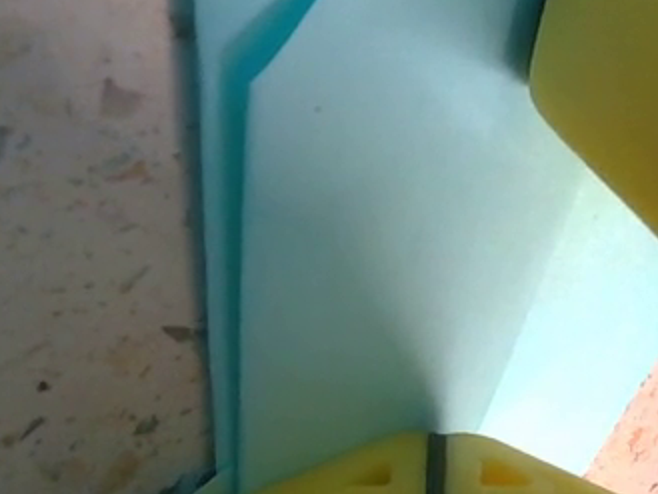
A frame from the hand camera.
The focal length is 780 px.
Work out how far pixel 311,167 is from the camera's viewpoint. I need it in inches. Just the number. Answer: 2.7
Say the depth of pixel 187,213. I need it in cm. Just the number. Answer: 6.5
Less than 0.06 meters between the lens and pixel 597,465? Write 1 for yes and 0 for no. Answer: 0
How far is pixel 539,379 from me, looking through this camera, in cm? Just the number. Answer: 10.3
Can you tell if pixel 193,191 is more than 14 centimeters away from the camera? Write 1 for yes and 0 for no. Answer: 0
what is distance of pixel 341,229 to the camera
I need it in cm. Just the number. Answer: 7.3
